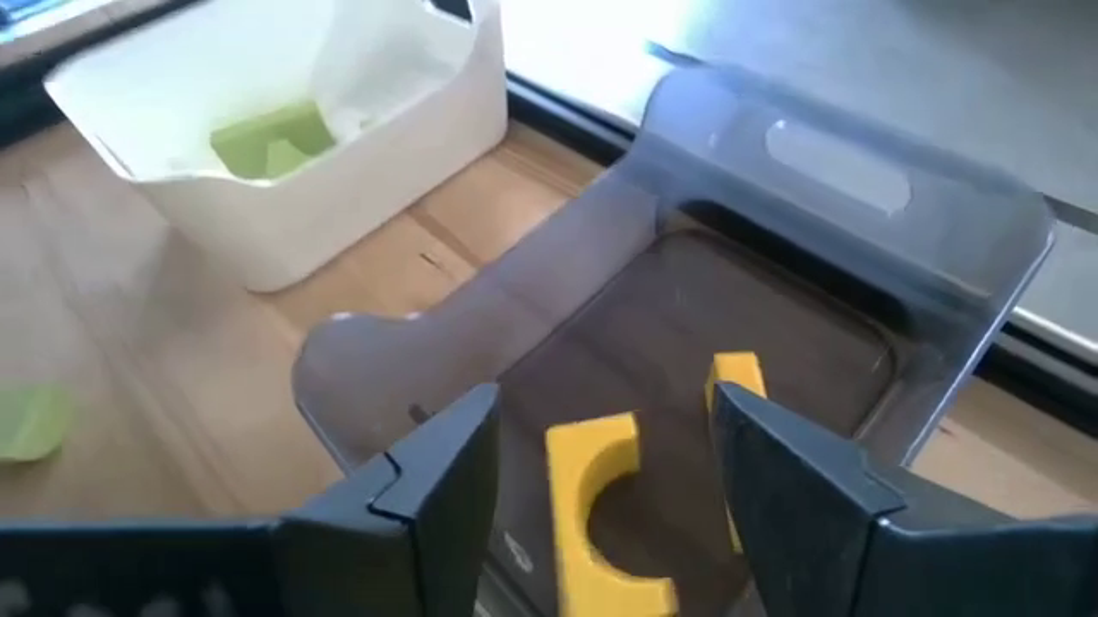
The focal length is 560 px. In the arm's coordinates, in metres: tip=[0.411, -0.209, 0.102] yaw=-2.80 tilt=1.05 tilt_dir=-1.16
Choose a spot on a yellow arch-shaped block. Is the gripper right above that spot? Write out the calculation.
Yellow arch-shaped block: at (572, 501)
Going straight down, the gripper lands at: (627, 559)
Offset right in the picture ≈ -0.016 m
Offset up in the picture ≈ 0.007 m
Picture right, in the arm's axes = (cos(yaw), sin(yaw)) = (cos(-2.80), sin(-2.80)) = (-0.942, -0.335)
Picture up, in the arm's axes = (-sin(yaw), cos(yaw)) = (0.335, -0.942)
Move = offset right × picture right + offset up × picture up = -0.016 × (-0.942, -0.335) + 0.007 × (0.335, -0.942) = (0.017, -0.001) m
Target = tip + move = (0.411, -0.209) + (0.017, -0.001) = (0.428, -0.210) m
Distance to move = √(0.017² + (-0.001)²) = 0.017 m
Lined up (within 0.02 m)? 0.017 < 0.02, so yes
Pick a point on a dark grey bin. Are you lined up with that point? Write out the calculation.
Dark grey bin: at (807, 240)
Going straight down, the gripper lands at: (627, 559)
Offset right in the picture ≈ 0.088 m
Offset up in the picture ≈ 0.122 m
Picture right, in the arm's axes = (cos(yaw), sin(yaw)) = (cos(-2.80), sin(-2.80)) = (-0.942, -0.335)
Picture up, in the arm's axes = (-sin(yaw), cos(yaw)) = (0.335, -0.942)
Move = offset right × picture right + offset up × picture up = 0.088 × (-0.942, -0.335) + 0.122 × (0.335, -0.942) = (-0.042, -0.144) m
Target = tip + move = (0.411, -0.209) + (-0.042, -0.144) = (0.369, -0.353) m
Distance to move = √((-0.042)² + (-0.144)²) = 0.150 m
Lined up (within 0.02 m)? 0.150 ≥ 0.02, so no
